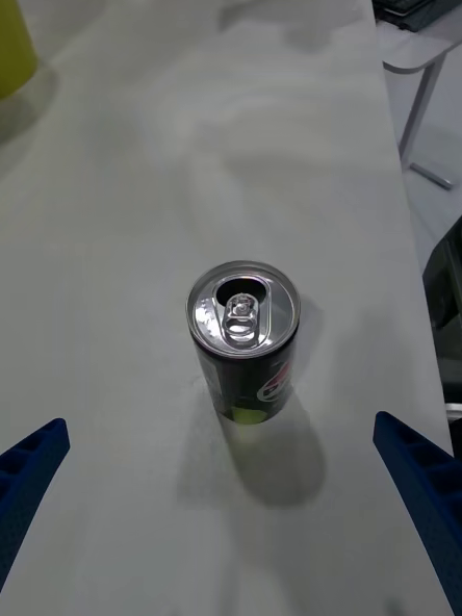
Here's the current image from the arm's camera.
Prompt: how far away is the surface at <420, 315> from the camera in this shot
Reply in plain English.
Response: Depth: 29.2 cm.

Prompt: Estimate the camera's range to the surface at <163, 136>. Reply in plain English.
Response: I'd say 42.5 cm.

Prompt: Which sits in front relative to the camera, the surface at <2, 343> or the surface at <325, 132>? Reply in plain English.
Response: I'd say the surface at <2, 343>.

